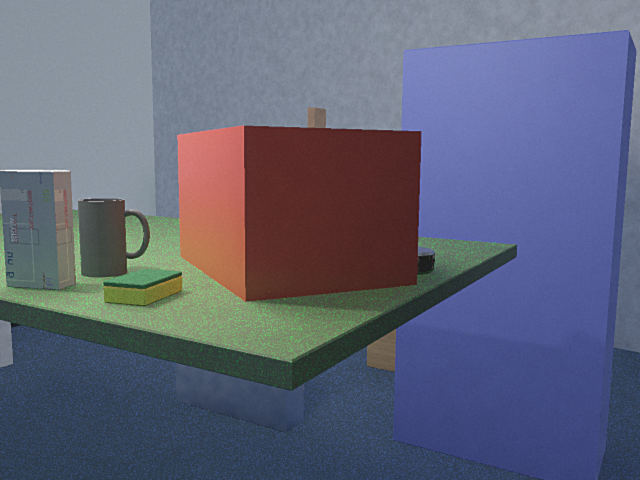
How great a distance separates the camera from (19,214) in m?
0.813

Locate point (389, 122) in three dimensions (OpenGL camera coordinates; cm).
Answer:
(47.8, 80.8, -411.7)

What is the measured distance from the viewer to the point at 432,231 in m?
2.029

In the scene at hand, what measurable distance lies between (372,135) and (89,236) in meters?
0.446

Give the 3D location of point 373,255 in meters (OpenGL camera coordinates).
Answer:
(0.074, -0.022, -0.831)

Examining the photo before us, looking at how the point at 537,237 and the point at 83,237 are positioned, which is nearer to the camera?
the point at 83,237

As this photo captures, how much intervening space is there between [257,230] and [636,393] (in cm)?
251.7

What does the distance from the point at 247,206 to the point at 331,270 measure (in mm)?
148

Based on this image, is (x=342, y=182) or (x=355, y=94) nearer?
(x=342, y=182)

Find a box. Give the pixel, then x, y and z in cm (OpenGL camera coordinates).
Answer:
(38,228), at (-38.1, 1.6, -81.0)

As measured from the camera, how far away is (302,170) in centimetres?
76.9

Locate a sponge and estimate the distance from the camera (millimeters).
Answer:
[142, 287], 726 millimeters

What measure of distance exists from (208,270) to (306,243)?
208 mm

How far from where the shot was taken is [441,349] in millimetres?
2060

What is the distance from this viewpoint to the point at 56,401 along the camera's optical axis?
2521 mm

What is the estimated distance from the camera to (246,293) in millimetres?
758

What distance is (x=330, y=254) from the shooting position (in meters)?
0.802

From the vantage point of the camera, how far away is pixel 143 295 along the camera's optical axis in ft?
2.387
